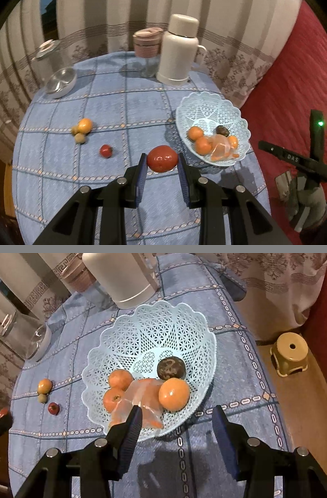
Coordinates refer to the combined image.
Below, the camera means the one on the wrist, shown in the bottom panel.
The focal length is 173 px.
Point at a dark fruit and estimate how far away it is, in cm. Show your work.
Position in the image: (171, 368)
Edge pixels: (156, 369), (185, 366)
Span in the image = √((185 - 156)² + (369 - 366)²) = 29 px
Actual span ≈ 4.0 cm
Distance = focal length · actual span / span in the image = 173 · 4.0 / 29 = 23.9 cm
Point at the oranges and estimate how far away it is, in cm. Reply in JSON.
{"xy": [174, 394], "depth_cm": 20.0}
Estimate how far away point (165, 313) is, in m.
0.274
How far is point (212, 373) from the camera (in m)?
0.180
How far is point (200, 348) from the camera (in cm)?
23.9
